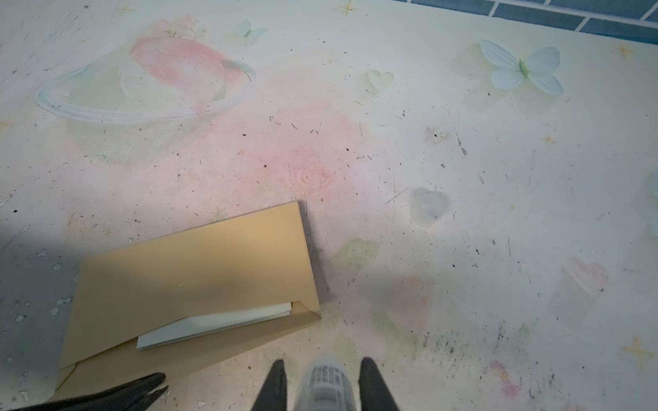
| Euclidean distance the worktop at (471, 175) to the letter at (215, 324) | 297mm. |
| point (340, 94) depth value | 351mm. |
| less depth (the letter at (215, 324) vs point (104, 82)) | The letter at (215, 324). |
